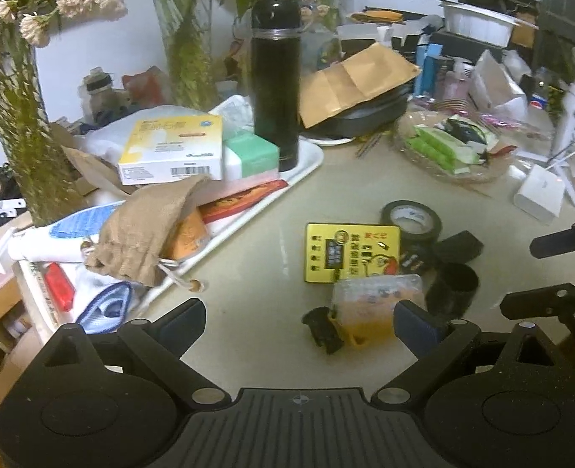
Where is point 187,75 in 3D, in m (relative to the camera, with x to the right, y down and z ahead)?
(-0.148, -0.231, 0.402)

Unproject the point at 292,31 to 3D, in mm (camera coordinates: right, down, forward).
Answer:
(4, -244, 323)

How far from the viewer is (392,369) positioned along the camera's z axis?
22.8 centimetres

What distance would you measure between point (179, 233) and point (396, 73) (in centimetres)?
38.9

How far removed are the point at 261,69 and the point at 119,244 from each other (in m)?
0.27

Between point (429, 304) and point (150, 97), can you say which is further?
point (150, 97)

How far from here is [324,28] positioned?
648 mm

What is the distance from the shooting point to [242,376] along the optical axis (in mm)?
230

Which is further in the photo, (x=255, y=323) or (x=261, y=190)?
(x=261, y=190)

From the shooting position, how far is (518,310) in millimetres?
152

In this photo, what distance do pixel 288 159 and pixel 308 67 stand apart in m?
0.33

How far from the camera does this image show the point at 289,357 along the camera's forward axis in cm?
24.3

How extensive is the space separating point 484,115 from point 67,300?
31.65 inches

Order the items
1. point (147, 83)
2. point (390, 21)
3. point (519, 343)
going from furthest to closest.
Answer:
point (390, 21) → point (147, 83) → point (519, 343)

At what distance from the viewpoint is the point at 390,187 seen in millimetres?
420

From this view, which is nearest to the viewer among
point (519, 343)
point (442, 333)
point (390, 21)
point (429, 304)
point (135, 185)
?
point (519, 343)

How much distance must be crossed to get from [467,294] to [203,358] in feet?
0.73

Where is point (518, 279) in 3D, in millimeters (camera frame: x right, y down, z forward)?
(262, 53, 284)

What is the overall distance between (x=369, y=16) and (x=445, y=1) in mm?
240

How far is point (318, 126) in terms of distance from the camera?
493 millimetres

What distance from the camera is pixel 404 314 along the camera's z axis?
128 mm

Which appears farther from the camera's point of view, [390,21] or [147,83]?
[390,21]

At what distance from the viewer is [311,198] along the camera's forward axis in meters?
0.40
